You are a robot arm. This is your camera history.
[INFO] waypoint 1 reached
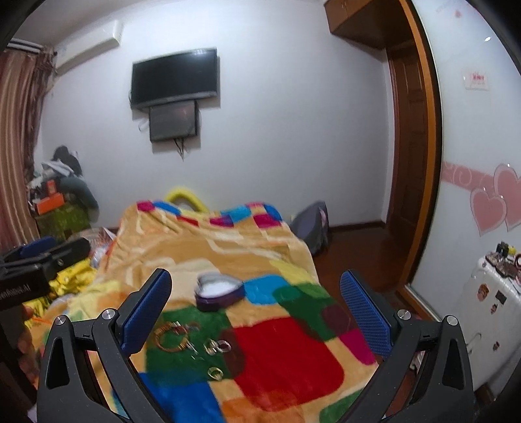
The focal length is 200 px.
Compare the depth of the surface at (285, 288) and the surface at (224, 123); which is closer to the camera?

The surface at (285, 288).

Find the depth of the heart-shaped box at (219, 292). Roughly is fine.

About 37 centimetres.

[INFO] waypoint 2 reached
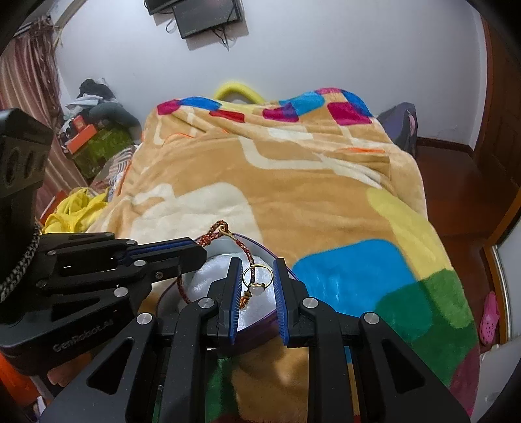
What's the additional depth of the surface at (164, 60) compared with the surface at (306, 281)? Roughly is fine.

About 84 centimetres.

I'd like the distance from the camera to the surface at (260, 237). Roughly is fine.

About 19 centimetres.

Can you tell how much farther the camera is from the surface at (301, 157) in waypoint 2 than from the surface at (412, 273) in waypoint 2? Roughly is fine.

About 14 centimetres.

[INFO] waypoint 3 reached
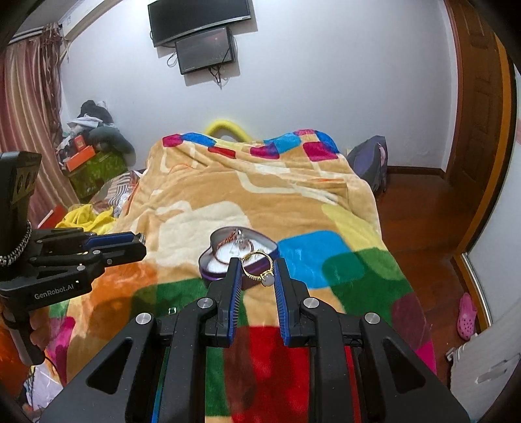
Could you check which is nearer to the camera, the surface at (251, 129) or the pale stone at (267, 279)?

The pale stone at (267, 279).

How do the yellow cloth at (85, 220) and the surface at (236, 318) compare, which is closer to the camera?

The surface at (236, 318).

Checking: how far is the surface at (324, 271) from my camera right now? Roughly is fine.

About 23 centimetres.

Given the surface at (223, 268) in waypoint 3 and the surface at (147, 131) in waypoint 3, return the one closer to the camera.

The surface at (223, 268) in waypoint 3.

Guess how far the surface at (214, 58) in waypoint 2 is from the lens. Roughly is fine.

About 99 centimetres.

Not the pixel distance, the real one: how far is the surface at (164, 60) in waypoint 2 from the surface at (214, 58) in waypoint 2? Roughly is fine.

About 37 centimetres.

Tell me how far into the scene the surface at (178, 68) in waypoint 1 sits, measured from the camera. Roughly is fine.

About 117 centimetres.

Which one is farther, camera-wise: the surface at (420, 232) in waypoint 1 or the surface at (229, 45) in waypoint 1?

The surface at (229, 45) in waypoint 1.

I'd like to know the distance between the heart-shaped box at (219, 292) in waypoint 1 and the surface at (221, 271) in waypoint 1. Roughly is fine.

About 11 centimetres.

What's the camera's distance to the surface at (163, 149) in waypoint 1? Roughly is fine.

About 144 centimetres.

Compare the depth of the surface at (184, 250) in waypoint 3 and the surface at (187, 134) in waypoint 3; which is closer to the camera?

The surface at (184, 250) in waypoint 3.

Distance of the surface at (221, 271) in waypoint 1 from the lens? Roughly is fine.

About 47 centimetres.

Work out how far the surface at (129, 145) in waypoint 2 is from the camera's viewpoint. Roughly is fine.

About 150 centimetres.

